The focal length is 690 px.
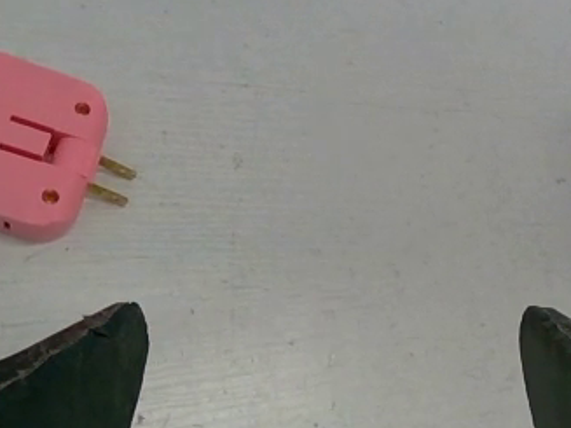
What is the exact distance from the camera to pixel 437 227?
13.28 inches

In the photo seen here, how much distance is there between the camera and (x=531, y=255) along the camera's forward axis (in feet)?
1.16

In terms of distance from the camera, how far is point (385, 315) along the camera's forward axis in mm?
306

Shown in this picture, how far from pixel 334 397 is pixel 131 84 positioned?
16.0cm

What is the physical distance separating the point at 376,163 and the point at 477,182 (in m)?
0.06

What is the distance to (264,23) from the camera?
350 millimetres

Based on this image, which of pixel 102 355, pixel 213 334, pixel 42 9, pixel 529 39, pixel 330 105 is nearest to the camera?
pixel 102 355

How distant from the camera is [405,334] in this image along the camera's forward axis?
30.6 cm

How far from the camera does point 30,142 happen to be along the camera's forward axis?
26.3 centimetres

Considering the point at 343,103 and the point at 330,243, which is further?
the point at 343,103

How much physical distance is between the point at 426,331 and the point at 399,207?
0.206ft

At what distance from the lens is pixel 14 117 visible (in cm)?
26.6

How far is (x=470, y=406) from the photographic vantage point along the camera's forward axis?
30.3cm

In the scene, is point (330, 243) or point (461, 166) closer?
point (330, 243)

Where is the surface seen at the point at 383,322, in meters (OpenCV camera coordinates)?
(0.044, 0.049, 0.305)

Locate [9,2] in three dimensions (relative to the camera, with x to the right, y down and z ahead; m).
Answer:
(-0.115, -0.088, 0.303)

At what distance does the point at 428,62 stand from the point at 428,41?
1.5 cm

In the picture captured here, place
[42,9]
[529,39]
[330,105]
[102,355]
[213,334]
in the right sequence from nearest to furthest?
[102,355] < [213,334] < [42,9] < [330,105] < [529,39]

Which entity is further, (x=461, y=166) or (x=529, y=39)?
(x=529, y=39)

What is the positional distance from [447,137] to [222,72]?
125 millimetres

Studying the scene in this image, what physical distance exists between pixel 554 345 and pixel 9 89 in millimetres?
223

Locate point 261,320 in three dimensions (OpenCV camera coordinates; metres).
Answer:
(-0.010, 0.044, 0.284)

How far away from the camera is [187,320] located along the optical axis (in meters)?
0.27
